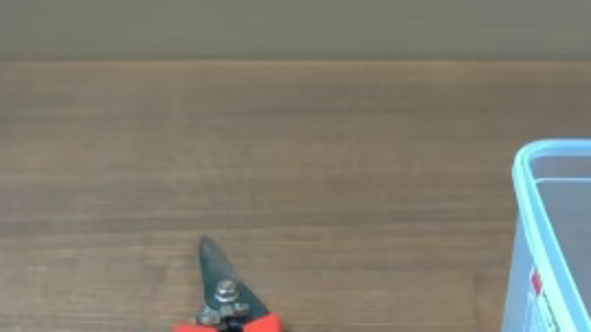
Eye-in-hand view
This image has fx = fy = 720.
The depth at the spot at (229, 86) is 589 mm.
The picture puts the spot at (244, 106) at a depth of 557 mm.
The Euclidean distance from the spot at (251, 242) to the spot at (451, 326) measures 123 mm.
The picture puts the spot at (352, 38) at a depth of 628 mm.
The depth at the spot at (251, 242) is 407 mm.
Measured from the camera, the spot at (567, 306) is 210 mm away.
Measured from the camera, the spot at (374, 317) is 353 mm away.
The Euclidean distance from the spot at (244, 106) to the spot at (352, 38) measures 129 mm.
